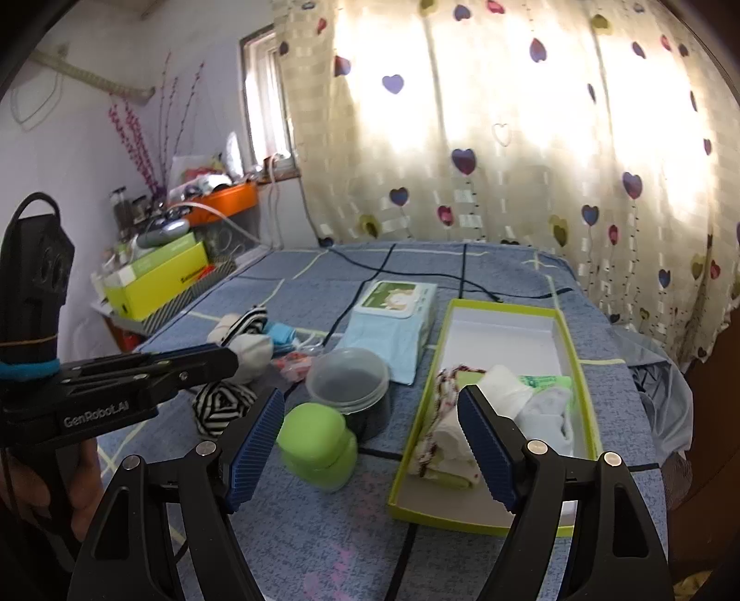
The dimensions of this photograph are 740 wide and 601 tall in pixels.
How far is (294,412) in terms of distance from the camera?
20.4cm

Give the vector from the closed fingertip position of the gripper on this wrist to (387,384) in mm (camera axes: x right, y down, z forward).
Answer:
(14, 21, 100)

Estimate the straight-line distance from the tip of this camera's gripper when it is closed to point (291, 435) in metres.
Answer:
0.094

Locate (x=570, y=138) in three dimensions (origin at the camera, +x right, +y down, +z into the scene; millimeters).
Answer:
(421, -367, 396)

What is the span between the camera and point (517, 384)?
21.6 cm

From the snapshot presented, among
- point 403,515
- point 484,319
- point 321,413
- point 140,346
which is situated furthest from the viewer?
point 140,346

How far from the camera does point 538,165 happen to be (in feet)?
1.569

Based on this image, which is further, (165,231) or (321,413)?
(165,231)

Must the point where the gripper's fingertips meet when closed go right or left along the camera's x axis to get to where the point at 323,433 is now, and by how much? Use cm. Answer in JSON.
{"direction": "left", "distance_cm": 3.3}

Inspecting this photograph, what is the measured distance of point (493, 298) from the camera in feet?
1.393

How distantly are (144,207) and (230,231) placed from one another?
0.602 metres

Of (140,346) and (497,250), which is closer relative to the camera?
(140,346)

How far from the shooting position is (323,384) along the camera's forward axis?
0.230 metres

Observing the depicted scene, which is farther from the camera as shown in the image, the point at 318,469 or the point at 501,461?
the point at 318,469

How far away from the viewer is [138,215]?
838 millimetres

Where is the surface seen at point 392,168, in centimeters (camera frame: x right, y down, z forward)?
(5.4, -33.0, 58.5)

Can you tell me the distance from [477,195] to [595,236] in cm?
29.7

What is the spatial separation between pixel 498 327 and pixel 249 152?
2.766 ft

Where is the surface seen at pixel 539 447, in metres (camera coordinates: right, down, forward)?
(0.052, 0.041, 0.069)

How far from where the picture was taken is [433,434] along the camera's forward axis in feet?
0.608

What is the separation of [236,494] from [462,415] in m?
0.089

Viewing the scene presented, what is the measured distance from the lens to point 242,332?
31.8 centimetres

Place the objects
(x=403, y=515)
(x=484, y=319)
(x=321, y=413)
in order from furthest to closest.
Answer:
(x=484, y=319), (x=321, y=413), (x=403, y=515)

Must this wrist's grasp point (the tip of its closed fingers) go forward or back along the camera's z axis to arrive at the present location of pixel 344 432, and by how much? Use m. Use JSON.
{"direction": "forward", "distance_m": 0.061}

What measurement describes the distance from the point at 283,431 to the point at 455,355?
0.704ft

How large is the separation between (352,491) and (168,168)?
3.695 ft

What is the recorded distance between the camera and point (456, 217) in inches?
24.26
